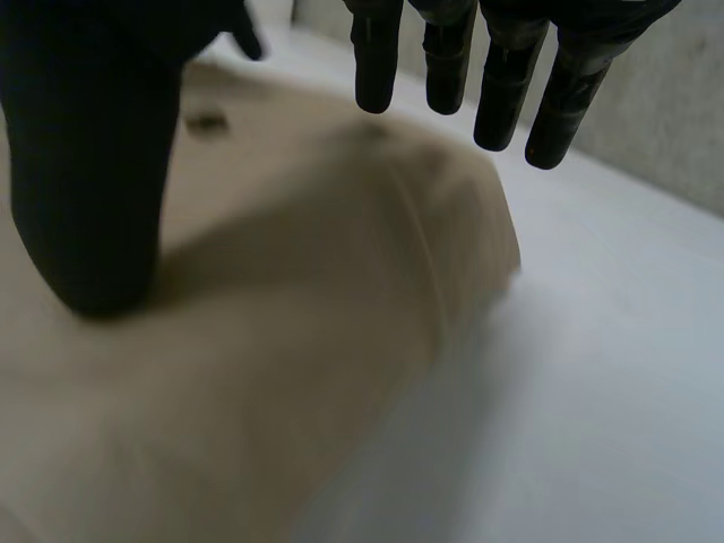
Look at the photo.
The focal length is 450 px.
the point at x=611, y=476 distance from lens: 25.5cm
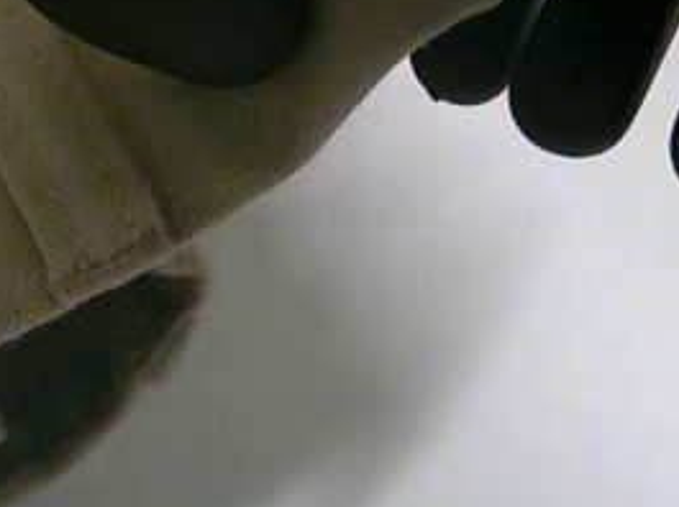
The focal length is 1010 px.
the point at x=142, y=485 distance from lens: 26.5cm
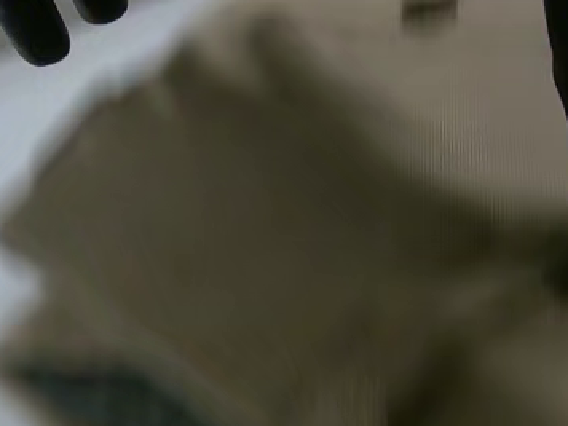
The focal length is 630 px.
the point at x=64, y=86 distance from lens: 53.7cm
